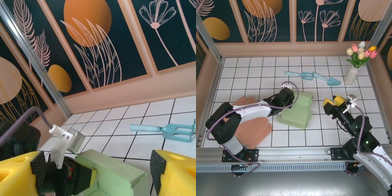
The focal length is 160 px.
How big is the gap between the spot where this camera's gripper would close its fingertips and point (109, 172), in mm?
204

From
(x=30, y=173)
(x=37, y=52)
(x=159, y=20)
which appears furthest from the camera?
(x=37, y=52)

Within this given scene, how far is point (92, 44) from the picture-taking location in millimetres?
716

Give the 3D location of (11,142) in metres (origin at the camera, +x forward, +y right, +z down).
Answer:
(0.225, -0.124, 0.063)

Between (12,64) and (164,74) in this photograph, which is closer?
(164,74)

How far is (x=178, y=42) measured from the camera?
0.553 meters

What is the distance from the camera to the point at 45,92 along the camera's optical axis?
3.206ft

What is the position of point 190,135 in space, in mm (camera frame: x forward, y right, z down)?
(425, 244, 99)

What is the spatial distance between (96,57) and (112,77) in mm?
121

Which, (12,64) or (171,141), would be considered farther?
(12,64)

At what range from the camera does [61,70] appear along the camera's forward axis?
2.959ft

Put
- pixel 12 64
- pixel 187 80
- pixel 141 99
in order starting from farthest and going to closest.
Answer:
pixel 12 64, pixel 141 99, pixel 187 80

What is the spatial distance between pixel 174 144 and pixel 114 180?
0.246 m

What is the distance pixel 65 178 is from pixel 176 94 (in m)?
0.540

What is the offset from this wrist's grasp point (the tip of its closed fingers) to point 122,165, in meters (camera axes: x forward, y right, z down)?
(0.182, 0.042, 0.080)

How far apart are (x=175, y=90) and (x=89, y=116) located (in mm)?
433

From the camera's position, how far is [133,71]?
69.3 cm

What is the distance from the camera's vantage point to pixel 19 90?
0.854 meters

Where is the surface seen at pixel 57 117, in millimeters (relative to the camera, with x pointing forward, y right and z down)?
(1002, -254, 121)

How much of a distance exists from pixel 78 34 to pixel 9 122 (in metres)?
0.543

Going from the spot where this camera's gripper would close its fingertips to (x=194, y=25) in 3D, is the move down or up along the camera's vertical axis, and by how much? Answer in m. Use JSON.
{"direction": "up", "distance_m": 0.262}

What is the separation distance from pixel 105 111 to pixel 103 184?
0.514 m

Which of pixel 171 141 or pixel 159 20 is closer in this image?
pixel 171 141

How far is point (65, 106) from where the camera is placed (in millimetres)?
1038

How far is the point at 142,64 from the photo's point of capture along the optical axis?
657 mm

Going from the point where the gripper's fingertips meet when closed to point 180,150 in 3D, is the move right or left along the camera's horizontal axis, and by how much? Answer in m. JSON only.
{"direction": "right", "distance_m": 0.209}

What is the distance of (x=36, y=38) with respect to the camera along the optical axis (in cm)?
86.2
